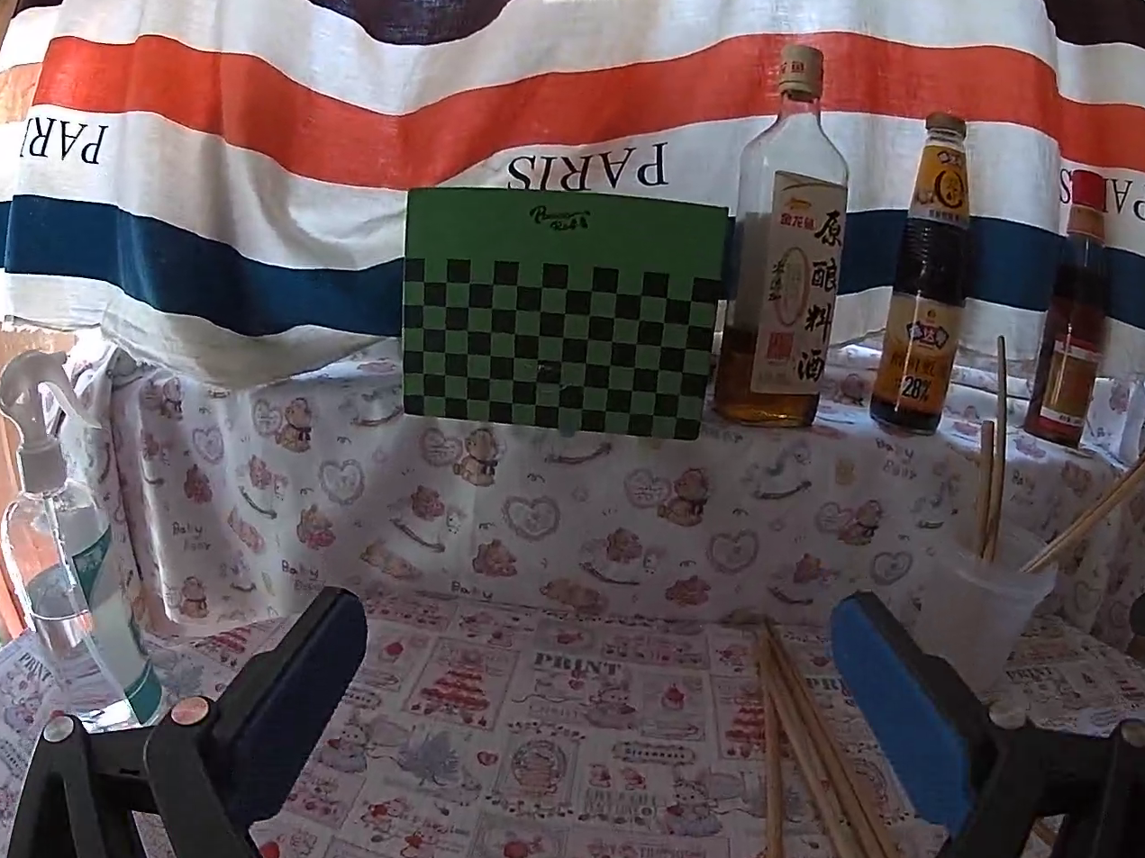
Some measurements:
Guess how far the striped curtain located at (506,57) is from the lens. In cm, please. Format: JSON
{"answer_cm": 29.2}

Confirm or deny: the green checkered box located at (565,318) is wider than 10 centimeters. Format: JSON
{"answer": true}

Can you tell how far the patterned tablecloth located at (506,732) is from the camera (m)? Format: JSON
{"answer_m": 0.265}

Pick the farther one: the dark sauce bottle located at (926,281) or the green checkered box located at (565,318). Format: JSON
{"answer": "dark sauce bottle"}

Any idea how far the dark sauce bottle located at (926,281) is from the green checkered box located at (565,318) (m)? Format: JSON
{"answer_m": 0.261}

